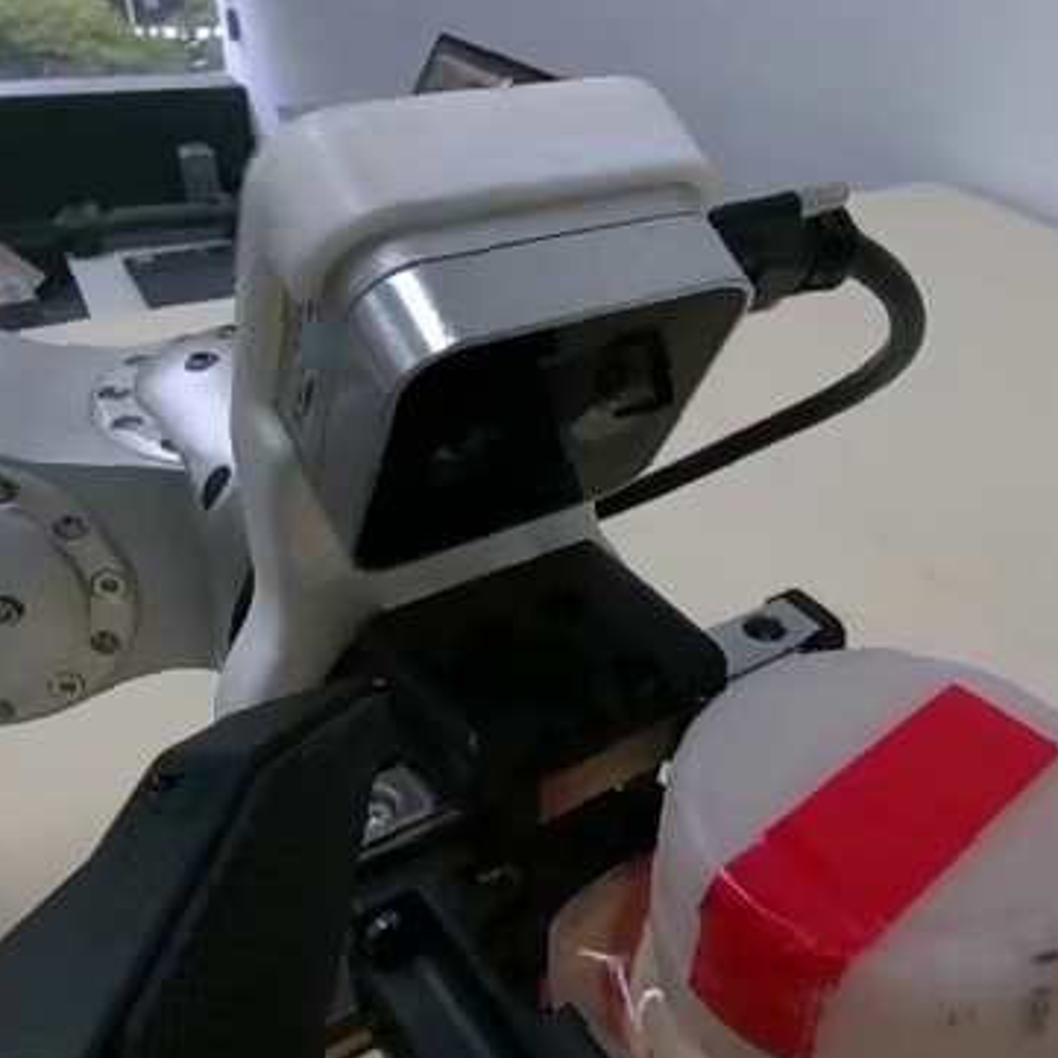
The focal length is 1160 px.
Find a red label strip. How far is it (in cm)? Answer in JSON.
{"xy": [825, 883], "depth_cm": 8.3}
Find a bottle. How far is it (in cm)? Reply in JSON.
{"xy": [848, 986], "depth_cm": 7.9}
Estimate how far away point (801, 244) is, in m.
0.140
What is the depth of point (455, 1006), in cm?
12.2
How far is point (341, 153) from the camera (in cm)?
10.1
